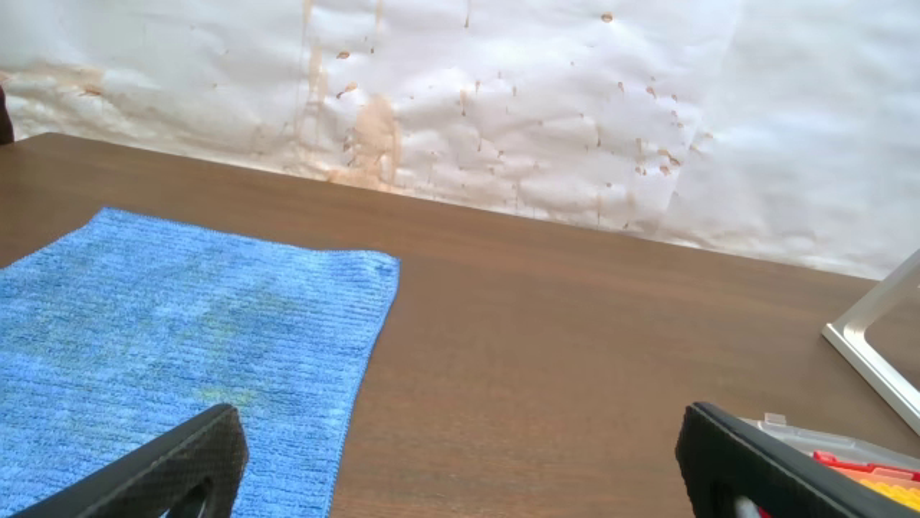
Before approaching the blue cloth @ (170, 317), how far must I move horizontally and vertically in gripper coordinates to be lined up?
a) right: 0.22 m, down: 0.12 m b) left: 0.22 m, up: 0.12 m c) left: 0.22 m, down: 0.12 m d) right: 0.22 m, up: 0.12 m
c) left: 0.22 m, down: 0.12 m
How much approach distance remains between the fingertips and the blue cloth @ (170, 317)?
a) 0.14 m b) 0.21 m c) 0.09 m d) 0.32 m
b) 0.21 m
